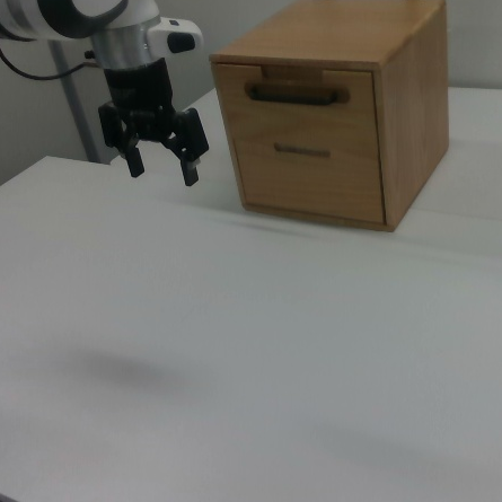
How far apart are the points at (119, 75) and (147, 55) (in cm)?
4.7
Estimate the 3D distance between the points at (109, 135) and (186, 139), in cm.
13.0
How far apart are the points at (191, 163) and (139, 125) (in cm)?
8.1
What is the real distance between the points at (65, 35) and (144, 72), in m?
0.126
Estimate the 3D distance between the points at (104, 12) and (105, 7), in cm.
0.6
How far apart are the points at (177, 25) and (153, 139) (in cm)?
14.9
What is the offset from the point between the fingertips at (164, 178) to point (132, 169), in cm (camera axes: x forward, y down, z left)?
0.4, -1.3, 4.4
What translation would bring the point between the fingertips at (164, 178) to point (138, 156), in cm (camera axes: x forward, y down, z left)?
1.0, -3.2, 3.8
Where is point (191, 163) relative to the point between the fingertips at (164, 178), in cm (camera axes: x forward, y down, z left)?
-4.5, -1.7, -4.5
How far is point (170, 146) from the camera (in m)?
0.869
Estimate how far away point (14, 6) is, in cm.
69.2
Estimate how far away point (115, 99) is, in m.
0.841
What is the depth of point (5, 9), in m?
0.701
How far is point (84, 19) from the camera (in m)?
0.702
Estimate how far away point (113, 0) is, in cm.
72.7
